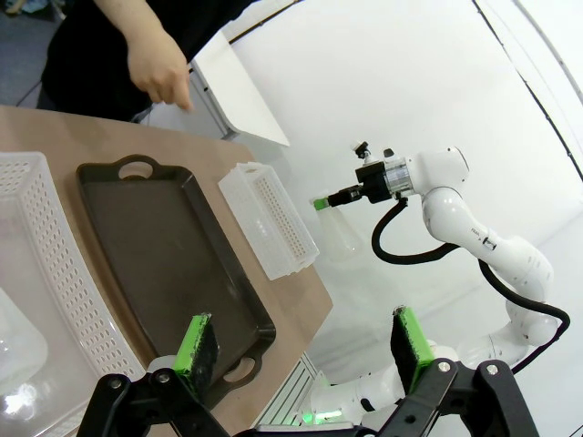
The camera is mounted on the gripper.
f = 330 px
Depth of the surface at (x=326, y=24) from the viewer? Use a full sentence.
The surface at (x=326, y=24) appears at a camera distance of 144.8 cm.
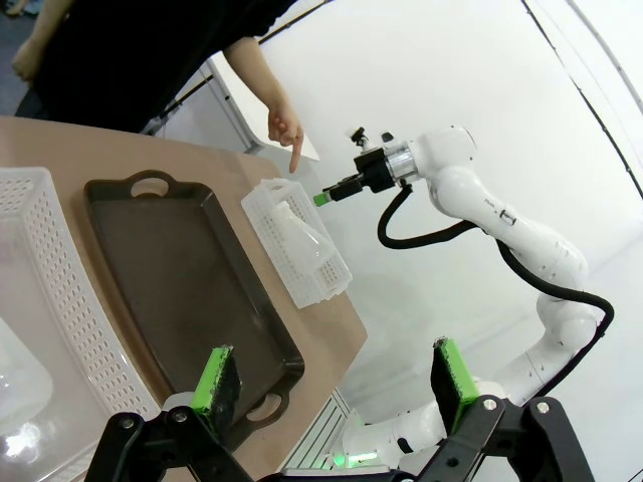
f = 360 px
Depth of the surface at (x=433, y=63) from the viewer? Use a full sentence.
The surface at (x=433, y=63) appears at a camera distance of 138.9 cm.
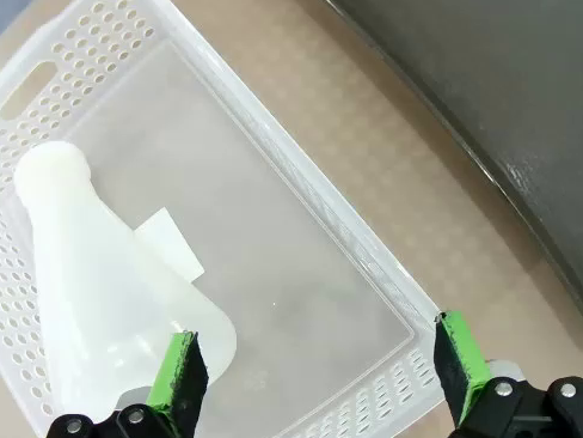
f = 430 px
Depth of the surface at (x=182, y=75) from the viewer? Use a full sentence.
The surface at (x=182, y=75) appears at a camera distance of 27.1 cm.
